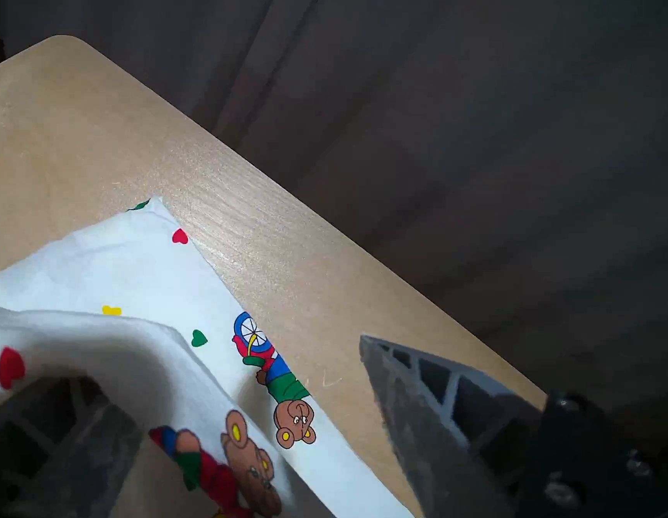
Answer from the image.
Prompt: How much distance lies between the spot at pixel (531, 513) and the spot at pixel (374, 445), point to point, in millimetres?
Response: 201 millimetres

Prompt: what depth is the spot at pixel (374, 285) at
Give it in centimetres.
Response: 29.9 centimetres

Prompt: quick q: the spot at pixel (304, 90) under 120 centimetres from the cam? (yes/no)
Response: Yes

